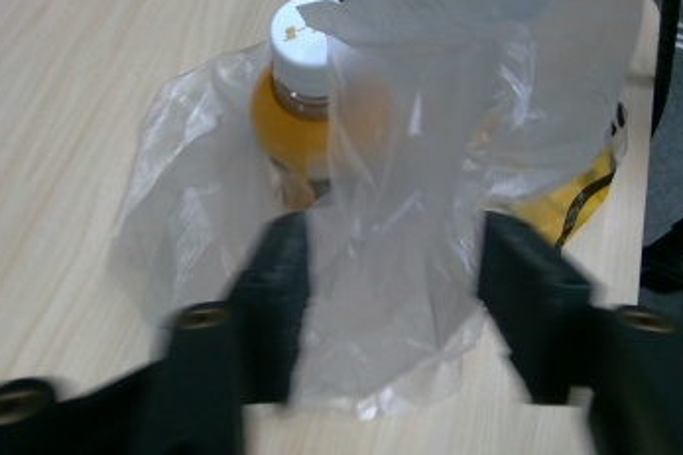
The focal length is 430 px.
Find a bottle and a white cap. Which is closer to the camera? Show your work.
Bottle: at (290, 105), depth ≈ 15.8 cm
White cap: at (298, 44), depth ≈ 13.6 cm
Compare the depths: 13.6 < 15.8
Answer: white cap
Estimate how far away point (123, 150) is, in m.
0.302
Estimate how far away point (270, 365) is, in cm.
7.6
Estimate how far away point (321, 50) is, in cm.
13.7
